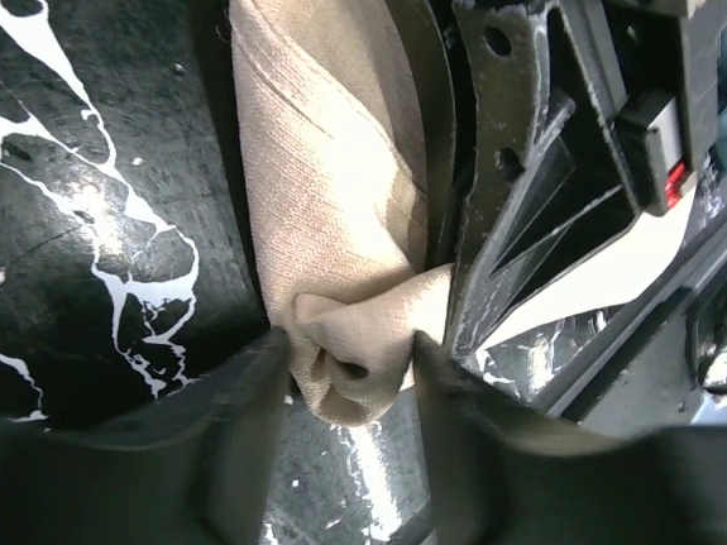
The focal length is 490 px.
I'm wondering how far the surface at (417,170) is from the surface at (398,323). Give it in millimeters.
58 mm
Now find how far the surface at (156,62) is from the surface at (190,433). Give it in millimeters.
94 mm
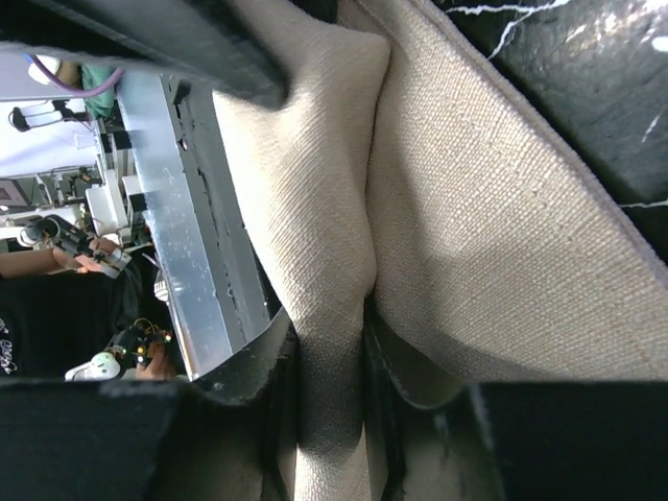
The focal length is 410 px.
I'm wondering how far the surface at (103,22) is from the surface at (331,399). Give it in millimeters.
109 mm
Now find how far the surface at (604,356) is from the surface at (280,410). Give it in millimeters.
66 mm
